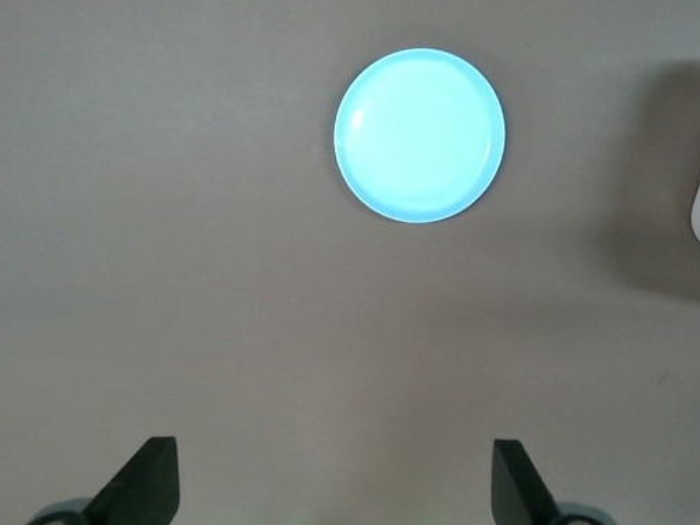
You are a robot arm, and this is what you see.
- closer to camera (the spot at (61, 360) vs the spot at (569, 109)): The spot at (569, 109)
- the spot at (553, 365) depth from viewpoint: 640 mm
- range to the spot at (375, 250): 630 mm
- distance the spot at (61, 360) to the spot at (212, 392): 201 mm
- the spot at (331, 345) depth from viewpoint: 659 mm
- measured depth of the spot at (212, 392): 685 mm
